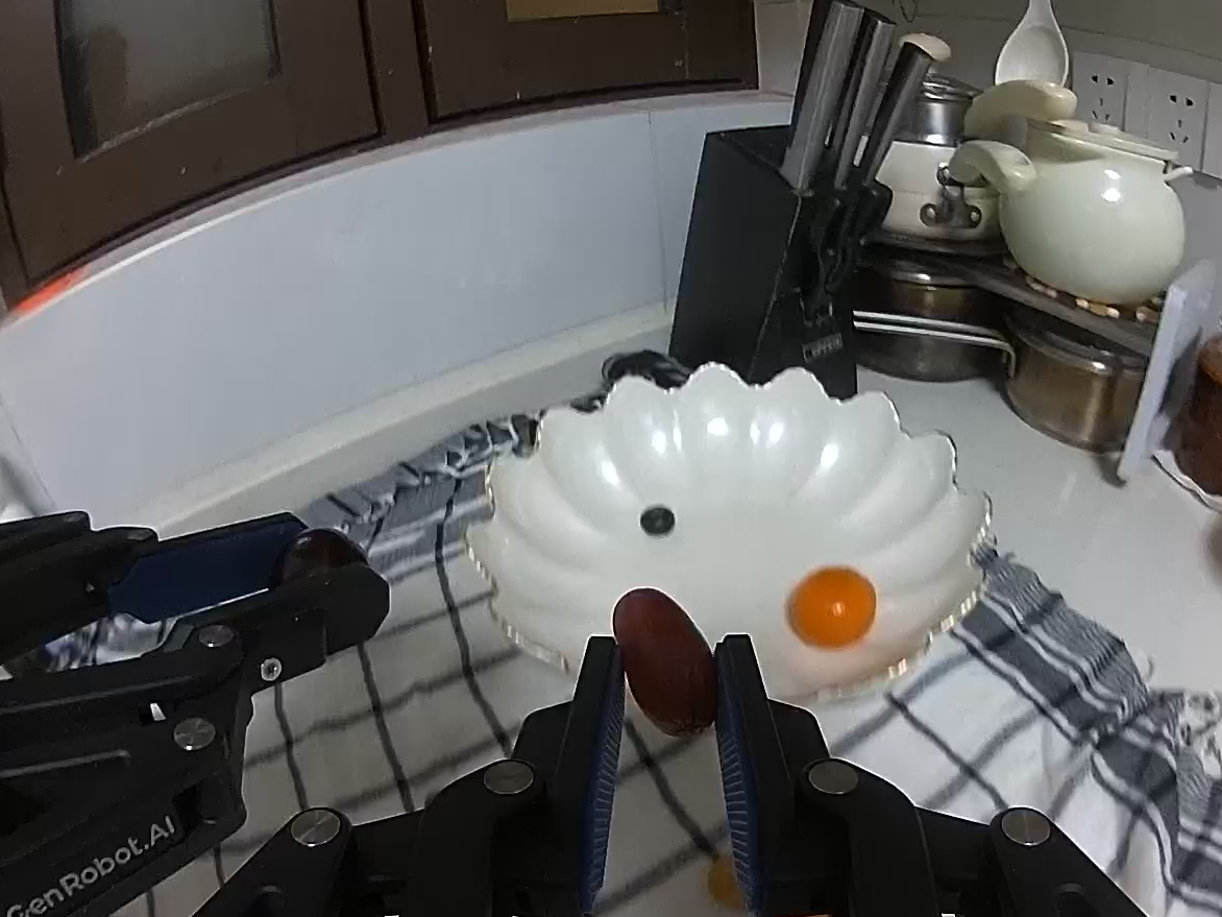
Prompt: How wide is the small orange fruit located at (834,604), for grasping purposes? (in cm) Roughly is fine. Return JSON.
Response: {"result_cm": 5}

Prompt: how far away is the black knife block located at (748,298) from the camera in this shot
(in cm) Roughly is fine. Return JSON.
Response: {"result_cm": 46}

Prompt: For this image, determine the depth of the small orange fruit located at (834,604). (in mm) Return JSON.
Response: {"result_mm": 311}

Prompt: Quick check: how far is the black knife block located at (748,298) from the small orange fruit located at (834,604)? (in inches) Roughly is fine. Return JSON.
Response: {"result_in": 10}

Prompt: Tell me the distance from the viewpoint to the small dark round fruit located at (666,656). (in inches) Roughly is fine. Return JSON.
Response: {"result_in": 5}

